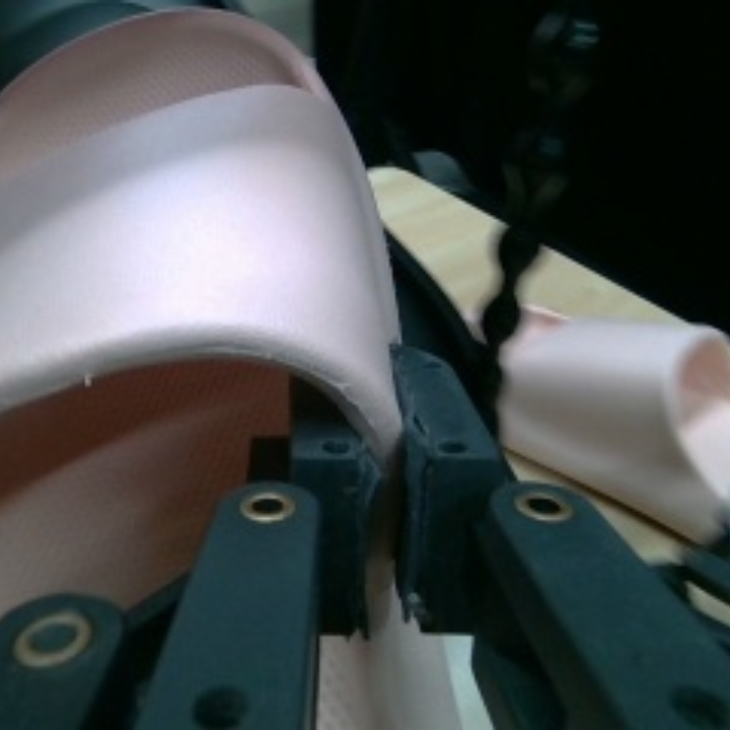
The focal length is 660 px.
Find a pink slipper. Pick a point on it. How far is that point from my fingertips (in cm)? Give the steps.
Where the fingertips would meet: pixel (351, 409), depth: about 11.4 cm
Pink slipper: pixel (628, 409), depth: about 31.7 cm
Ahead = object depth - fingertip depth = 31.7 - 11.4 = 20.3 cm
Right of the fingertips: about 15.0 cm
Down from the fingertips: about 1.4 cm
Total distance = sqrt(ahead^2 + right^2 + down^2) = sqrt(20.3^2 + 15.0^2 + 1.4^2) = 25.3 cm
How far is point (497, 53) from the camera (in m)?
1.344
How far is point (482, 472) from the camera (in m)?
0.076
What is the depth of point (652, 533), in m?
0.328
